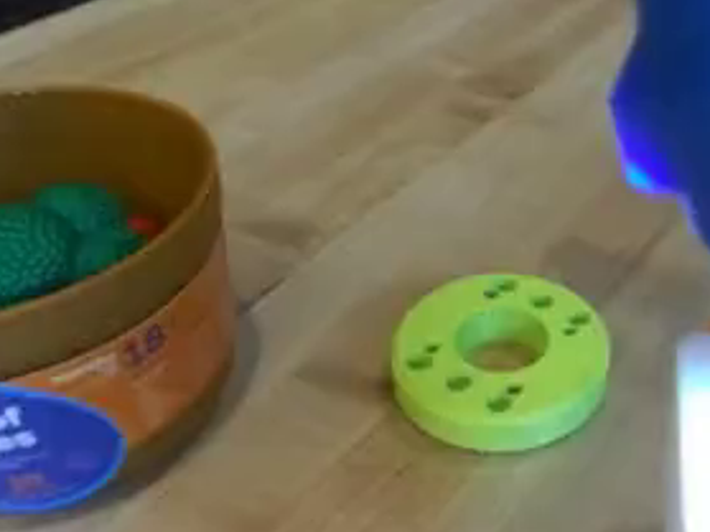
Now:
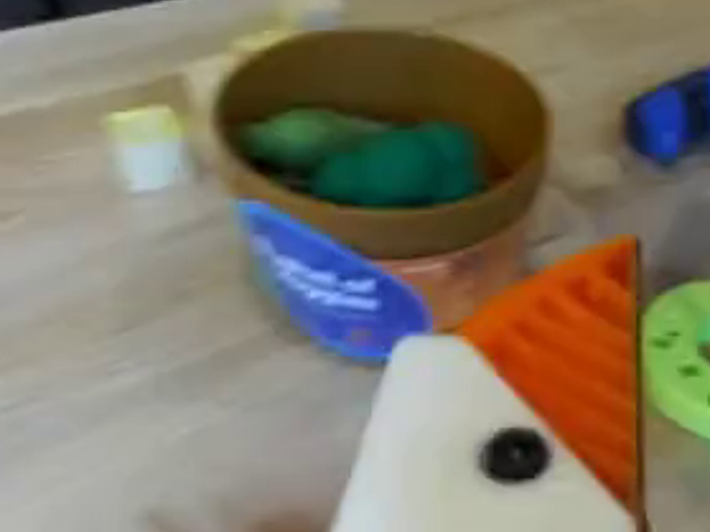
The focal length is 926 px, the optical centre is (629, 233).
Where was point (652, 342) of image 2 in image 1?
[409, 364]
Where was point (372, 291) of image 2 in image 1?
[20, 421]
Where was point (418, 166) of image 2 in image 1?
[39, 246]
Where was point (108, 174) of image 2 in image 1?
out of view
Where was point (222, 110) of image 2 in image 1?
out of view
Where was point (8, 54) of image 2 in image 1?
out of view
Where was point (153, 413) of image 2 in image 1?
out of view
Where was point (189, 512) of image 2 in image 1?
out of view
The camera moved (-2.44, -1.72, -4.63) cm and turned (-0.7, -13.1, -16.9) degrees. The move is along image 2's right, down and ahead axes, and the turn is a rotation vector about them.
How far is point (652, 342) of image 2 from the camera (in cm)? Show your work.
In image 1: (409, 364)
Lens distortion: small
With the camera's turn undone = (409, 364) rotated by (0.7, 13.1, 16.9) degrees = (596, 312)
Parallax in x = 596 - 652 = -56 px
Pixels from centre = 596 - 629 = -33 px
Depth = (focal length * move right - pixels from centre * move ahead) / parallax = (926 * (-2.44) - (-33) * (-4.63)) / (-56) = (-2259.44 - 152.79) / (-56) = -2412.23 / (-56) = 43.1 cm
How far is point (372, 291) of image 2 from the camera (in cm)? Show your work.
In image 1: (20, 421)
Lens distortion: small
With the camera's turn undone = (20, 421) rotated by (0.7, 13.1, 16.9) degrees = (264, 254)
Parallax in x = 264 - 372 = -108 px
Pixels from centre = 264 - 629 = -365 px
Depth = (focal length * move right - pixels from centre * move ahead) / parallax = (926 * (-2.44) - (-365) * (-4.63)) / (-108) = (-2259.44 - 1689.95) / (-108) = -3949.39 / (-108) = 36.6 cm
